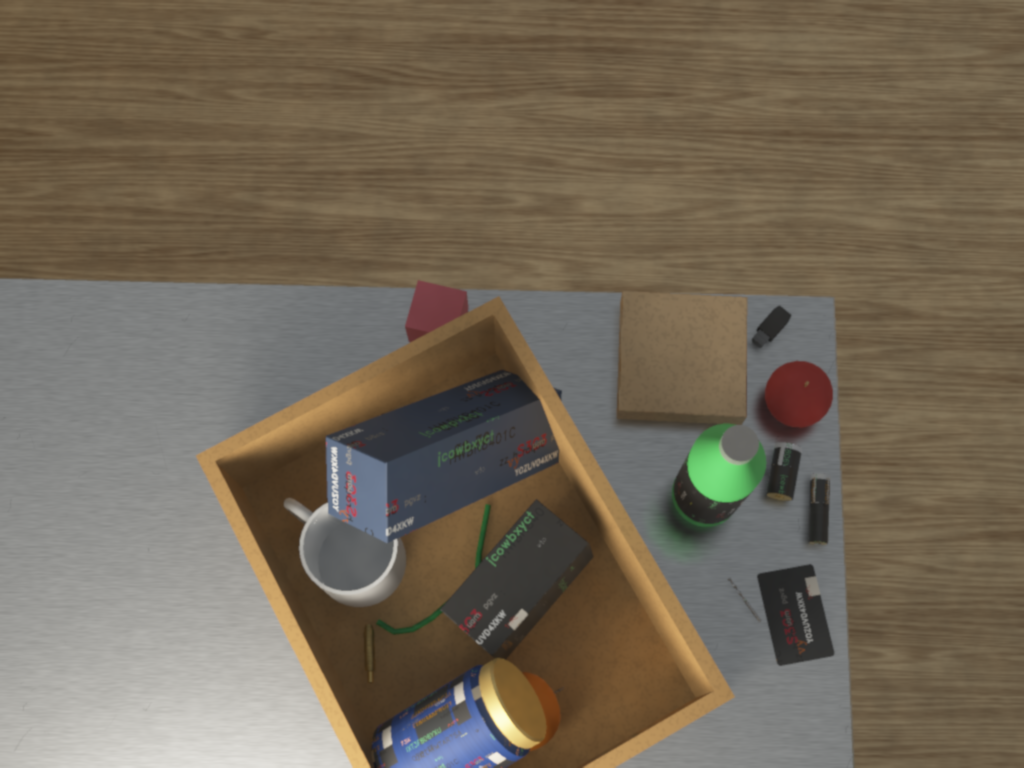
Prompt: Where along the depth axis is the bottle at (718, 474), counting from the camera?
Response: approximately 109 cm

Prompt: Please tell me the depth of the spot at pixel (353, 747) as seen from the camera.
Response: approximately 108 cm

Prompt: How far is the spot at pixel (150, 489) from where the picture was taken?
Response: approximately 126 cm

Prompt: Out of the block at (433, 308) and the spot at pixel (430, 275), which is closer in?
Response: the block at (433, 308)

